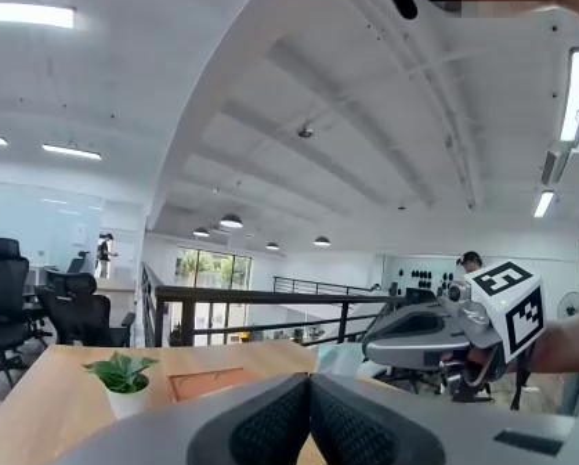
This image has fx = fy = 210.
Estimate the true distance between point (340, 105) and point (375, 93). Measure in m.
0.521 meters
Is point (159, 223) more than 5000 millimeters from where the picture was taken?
yes
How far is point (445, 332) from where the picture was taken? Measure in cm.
15.7 centimeters
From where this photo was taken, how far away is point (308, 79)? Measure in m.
2.540 meters
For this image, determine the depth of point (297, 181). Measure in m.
5.705 meters
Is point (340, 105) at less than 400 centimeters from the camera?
yes
